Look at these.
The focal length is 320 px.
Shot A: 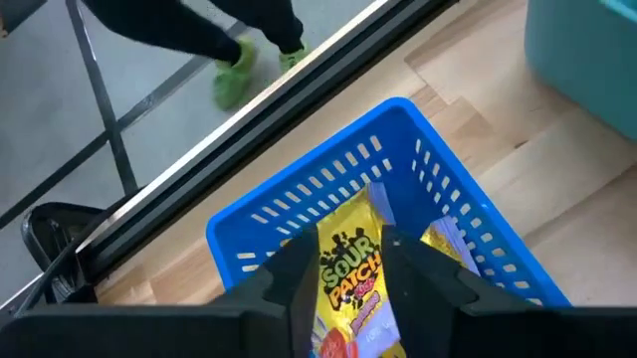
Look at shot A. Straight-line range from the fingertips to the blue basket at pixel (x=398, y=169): 7.0 cm.
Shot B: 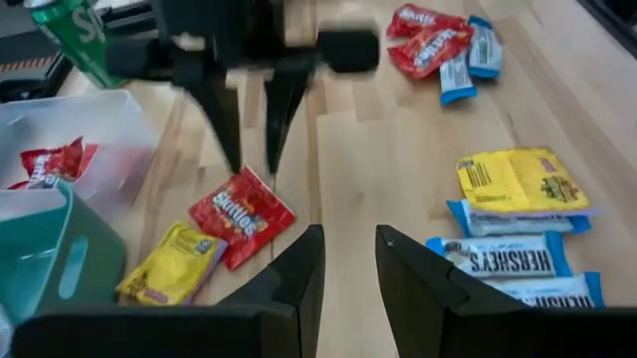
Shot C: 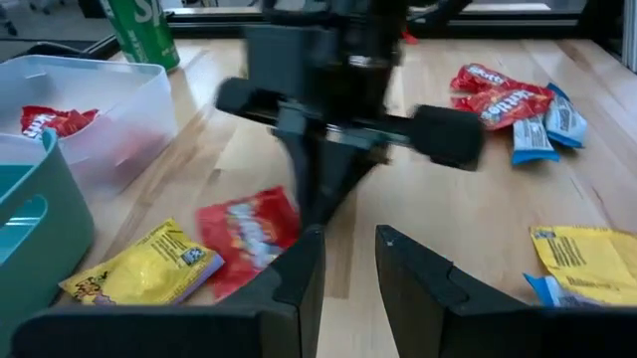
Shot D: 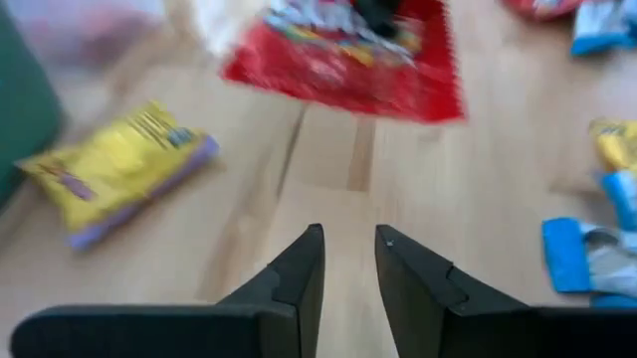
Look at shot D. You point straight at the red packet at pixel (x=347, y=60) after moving 0.1 cm left and 5.7 cm up.
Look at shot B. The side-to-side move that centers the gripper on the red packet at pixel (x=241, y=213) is 8.3 cm left.
